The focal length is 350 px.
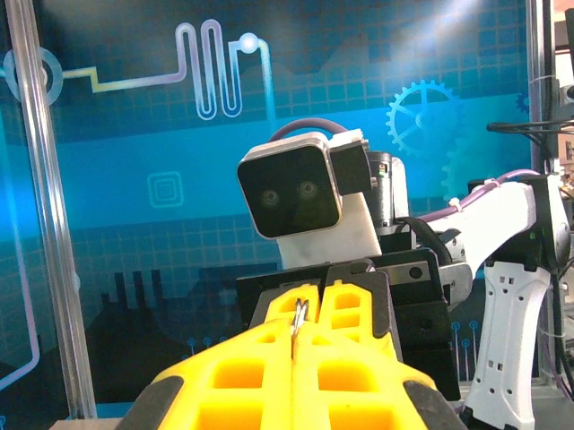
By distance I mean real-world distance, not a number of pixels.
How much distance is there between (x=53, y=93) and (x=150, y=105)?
21.8 centimetres

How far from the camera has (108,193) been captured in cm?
76.1

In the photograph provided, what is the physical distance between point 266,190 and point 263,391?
0.345 ft

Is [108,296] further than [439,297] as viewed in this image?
Yes

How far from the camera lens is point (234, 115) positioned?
722 mm

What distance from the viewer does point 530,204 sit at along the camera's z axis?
1.313 ft

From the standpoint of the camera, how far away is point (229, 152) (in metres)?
0.732

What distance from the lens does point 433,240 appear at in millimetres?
278

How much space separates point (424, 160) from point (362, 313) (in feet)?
2.135

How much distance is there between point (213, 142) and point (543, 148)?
63.8 cm

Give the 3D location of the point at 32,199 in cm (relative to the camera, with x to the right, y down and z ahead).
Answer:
(-53.8, -3.2, 73.0)

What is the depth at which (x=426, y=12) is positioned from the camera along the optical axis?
0.677m

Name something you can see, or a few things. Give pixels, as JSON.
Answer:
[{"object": "thin metal keyring", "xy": [300, 315]}]

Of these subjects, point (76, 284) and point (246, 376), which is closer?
point (246, 376)

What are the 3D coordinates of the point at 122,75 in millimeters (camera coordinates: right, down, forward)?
(-347, -293, 729)

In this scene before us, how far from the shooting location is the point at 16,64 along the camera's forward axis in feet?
2.333

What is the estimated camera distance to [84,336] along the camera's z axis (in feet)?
2.614

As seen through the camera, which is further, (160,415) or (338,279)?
(338,279)
